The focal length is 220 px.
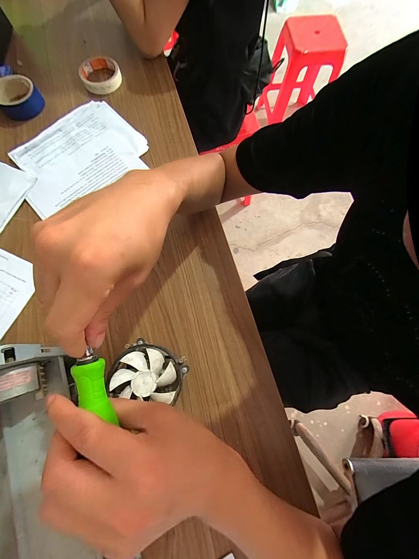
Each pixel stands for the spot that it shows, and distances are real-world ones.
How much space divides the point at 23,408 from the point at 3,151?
48.5 cm

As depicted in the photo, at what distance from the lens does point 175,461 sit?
0.152 meters

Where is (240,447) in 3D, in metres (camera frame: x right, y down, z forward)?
(0.044, 0.241, 0.320)

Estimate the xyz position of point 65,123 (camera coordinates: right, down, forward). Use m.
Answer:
(-0.295, -0.320, 0.460)

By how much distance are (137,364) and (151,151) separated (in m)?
0.421

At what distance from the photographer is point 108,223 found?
142 millimetres

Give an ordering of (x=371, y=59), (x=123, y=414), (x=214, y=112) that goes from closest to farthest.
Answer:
1. (x=123, y=414)
2. (x=371, y=59)
3. (x=214, y=112)

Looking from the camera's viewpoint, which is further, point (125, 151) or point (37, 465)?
point (125, 151)

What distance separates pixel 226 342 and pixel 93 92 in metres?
0.603

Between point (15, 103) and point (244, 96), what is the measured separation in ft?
1.985

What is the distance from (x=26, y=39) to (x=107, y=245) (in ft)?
2.556

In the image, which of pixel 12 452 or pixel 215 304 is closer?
pixel 12 452

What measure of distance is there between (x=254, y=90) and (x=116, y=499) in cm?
94.1

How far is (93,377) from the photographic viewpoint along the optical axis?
0.161 metres

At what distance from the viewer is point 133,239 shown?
5.79 inches

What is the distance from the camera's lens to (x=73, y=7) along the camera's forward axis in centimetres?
53.1

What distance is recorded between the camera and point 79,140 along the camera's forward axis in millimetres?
452

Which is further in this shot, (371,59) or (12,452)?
(12,452)

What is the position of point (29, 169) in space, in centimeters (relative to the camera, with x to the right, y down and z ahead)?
(-34.8, -21.2, 43.3)

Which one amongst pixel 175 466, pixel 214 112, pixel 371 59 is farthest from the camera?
pixel 214 112

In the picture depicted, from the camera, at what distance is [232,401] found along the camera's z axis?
33.8cm

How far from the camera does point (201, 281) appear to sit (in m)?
0.393

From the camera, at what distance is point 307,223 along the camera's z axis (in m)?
1.223
